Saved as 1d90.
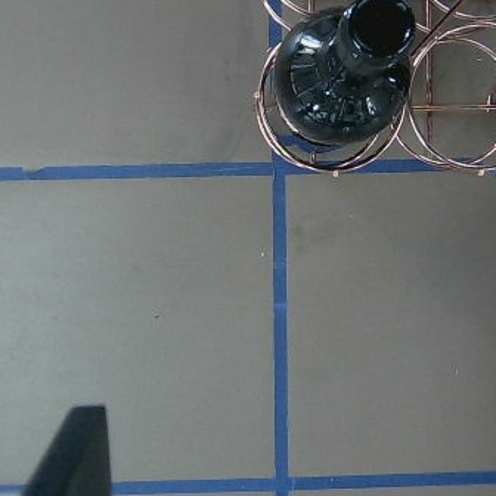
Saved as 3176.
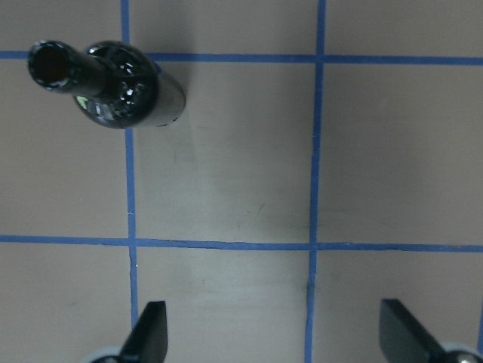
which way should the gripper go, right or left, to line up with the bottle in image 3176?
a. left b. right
a.

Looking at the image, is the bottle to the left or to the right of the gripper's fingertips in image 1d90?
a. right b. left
a.

